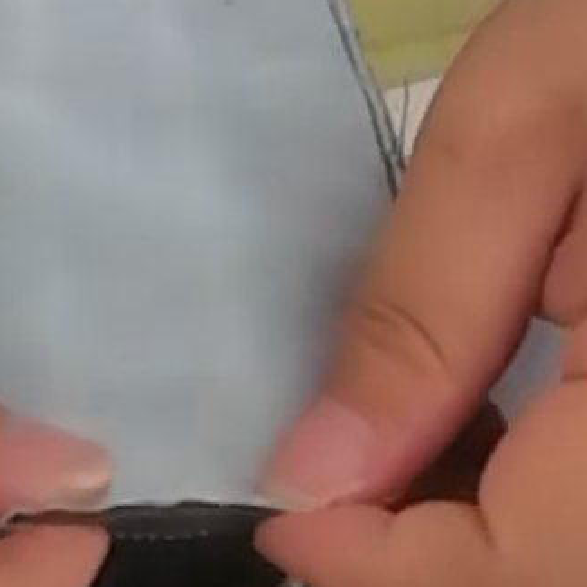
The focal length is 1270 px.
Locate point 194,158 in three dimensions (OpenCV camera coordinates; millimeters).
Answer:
(-19, -26, 241)

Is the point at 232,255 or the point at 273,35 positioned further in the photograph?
the point at 273,35

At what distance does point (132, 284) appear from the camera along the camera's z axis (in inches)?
8.79

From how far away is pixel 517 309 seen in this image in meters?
0.19

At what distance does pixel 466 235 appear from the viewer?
0.601ft

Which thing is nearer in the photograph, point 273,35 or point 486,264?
point 486,264

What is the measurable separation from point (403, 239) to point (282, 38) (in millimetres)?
81

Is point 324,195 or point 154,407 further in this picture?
point 324,195

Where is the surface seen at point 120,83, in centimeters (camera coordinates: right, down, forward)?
(-3.4, -4.1, 24.7)

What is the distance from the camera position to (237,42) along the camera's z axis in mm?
255

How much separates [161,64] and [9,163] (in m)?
0.04

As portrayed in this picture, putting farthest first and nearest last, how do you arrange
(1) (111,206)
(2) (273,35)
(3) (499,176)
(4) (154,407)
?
(2) (273,35), (1) (111,206), (4) (154,407), (3) (499,176)

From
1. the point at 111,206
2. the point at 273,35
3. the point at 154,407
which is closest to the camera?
the point at 154,407

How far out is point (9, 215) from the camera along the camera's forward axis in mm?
227

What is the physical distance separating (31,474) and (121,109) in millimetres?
87

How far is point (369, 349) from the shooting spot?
189mm

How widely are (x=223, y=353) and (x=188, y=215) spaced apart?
0.03 meters

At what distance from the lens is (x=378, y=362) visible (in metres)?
0.19

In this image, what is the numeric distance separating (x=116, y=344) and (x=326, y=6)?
0.284 feet

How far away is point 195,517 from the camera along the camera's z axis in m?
0.19

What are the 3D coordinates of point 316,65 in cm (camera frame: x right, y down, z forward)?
(0.5, -4.5, 25.1)

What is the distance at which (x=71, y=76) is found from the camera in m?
0.25
